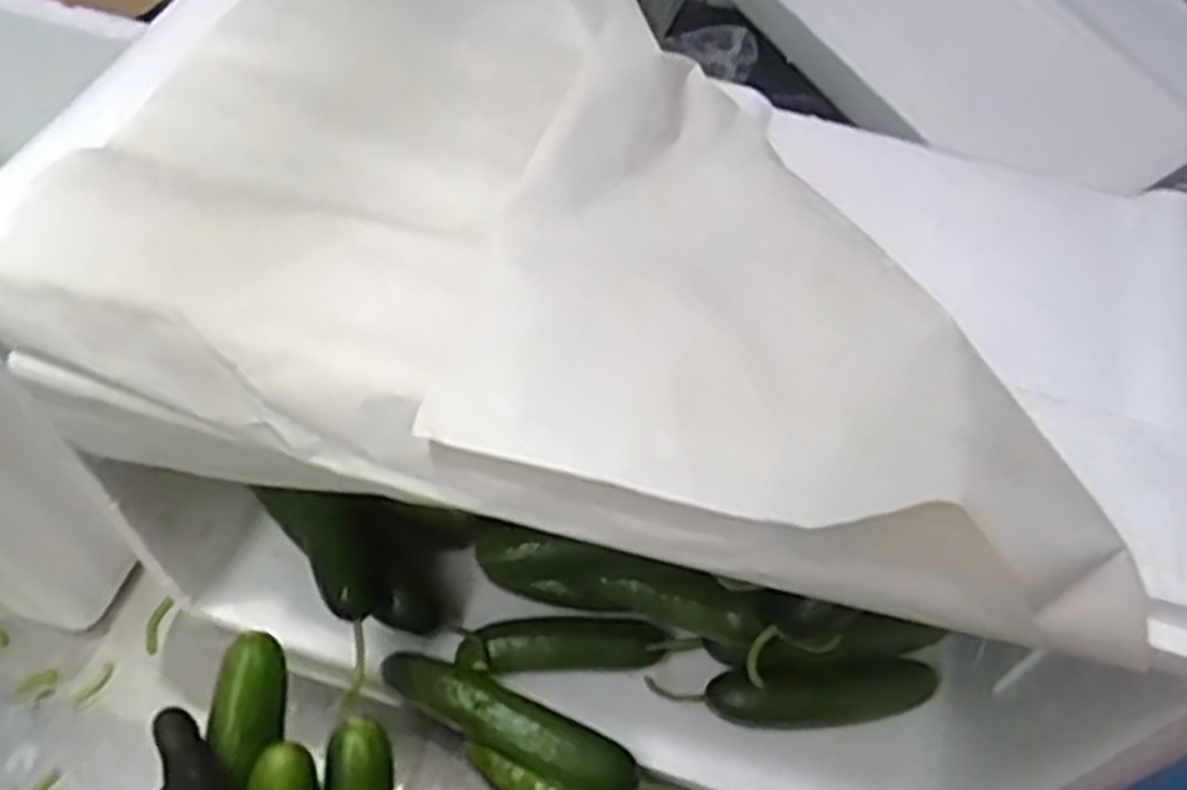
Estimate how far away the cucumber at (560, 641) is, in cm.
51.2
